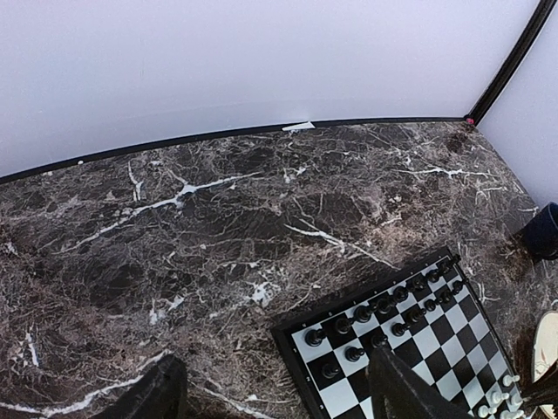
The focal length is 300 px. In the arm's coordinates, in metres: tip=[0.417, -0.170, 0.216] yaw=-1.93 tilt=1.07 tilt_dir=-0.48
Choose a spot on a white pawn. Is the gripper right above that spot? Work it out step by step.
White pawn: at (508, 380)
Spot straight below the gripper: (235, 391)
Offset right in the image ~ 0.351 m
Offset up in the image ~ -0.036 m (measured in the arm's xy plane; from this camera angle, the point appears above the landing spot)
Image right, in the arm's axes = (cos(yaw), sin(yaw)) = (cos(-1.93), sin(-1.93)) = (-0.352, -0.936)
Image up, in the arm's axes = (-sin(yaw), cos(yaw)) = (0.936, -0.352)
Move = offset right * image right + offset up * image up = 0.351 * (-0.352, -0.936) + (-0.036) * (0.936, -0.352) = (-0.157, -0.316) m
Goal = tip + move = (0.417, -0.170) + (-0.157, -0.316) = (0.260, -0.486) m
Length of the move = sqrt((-0.157)**2 + (-0.316)**2) = 0.353 m
Lined up (within 0.02 m)? 0.353 >= 0.02, so no
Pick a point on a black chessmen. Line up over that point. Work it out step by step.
Black chessmen: at (315, 336)
Spot straight below the gripper: (235, 391)
Offset right in the image ~ 0.071 m
Offset up in the image ~ 0.051 m
Image right, in the arm's axes = (cos(yaw), sin(yaw)) = (cos(-1.93), sin(-1.93)) = (-0.352, -0.936)
Image up, in the arm's axes = (-sin(yaw), cos(yaw)) = (0.936, -0.352)
Move = offset right * image right + offset up * image up = 0.071 * (-0.352, -0.936) + 0.051 * (0.936, -0.352) = (0.023, -0.084) m
Goal = tip + move = (0.417, -0.170) + (0.023, -0.084) = (0.440, -0.254) m
Length of the move = sqrt(0.023**2 + (-0.084)**2) = 0.087 m
Lined up to begin with (within 0.02 m)? 0.087 >= 0.02, so no
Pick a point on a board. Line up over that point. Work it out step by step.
Board: at (454, 349)
Spot straight below the gripper: (235, 391)
Offset right in the image ~ 0.259 m
Offset up in the image ~ 0.026 m
Image right, in the arm's axes = (cos(yaw), sin(yaw)) = (cos(-1.93), sin(-1.93)) = (-0.352, -0.936)
Image up, in the arm's axes = (-sin(yaw), cos(yaw)) = (0.936, -0.352)
Move = offset right * image right + offset up * image up = 0.259 * (-0.352, -0.936) + 0.026 * (0.936, -0.352) = (-0.067, -0.252) m
Goal = tip + move = (0.417, -0.170) + (-0.067, -0.252) = (0.350, -0.422) m
Length of the move = sqrt((-0.067)**2 + (-0.252)**2) = 0.261 m
Lined up to begin with (within 0.02 m)? 0.261 >= 0.02, so no
